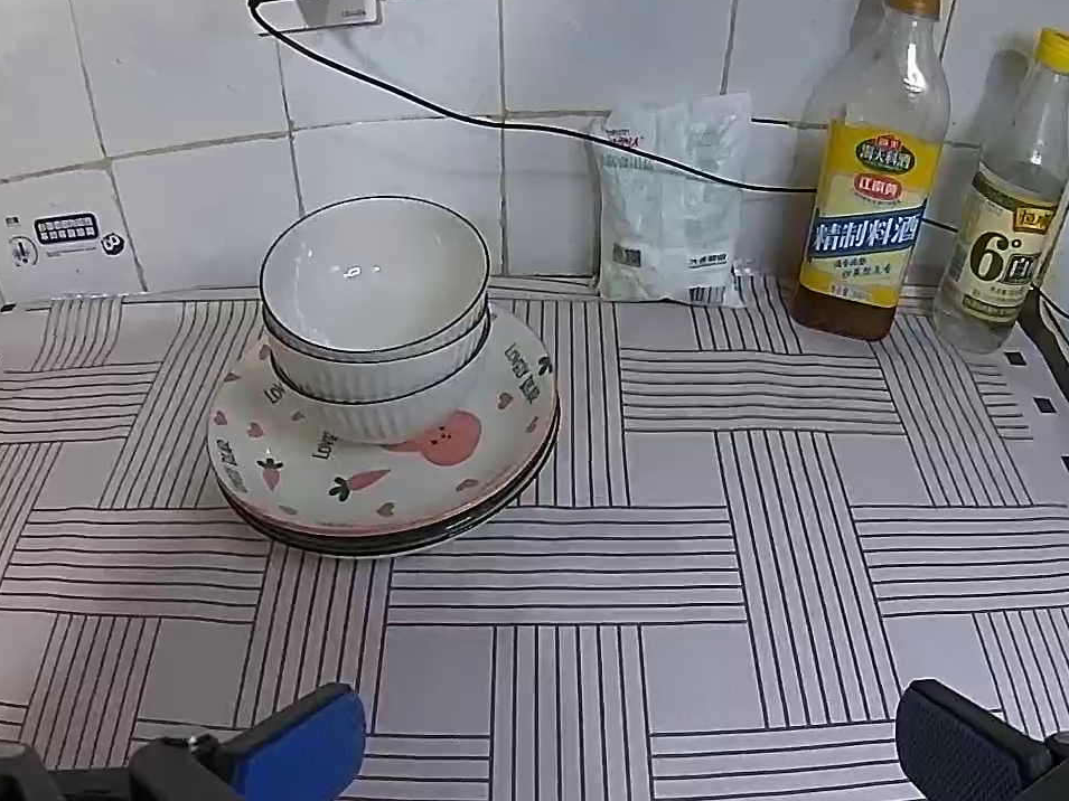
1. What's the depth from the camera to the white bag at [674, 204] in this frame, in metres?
0.527 m.
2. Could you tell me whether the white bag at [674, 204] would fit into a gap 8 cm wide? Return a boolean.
False
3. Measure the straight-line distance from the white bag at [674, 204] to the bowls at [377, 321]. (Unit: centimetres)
22.8 cm.
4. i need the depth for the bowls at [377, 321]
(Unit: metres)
0.399 m.
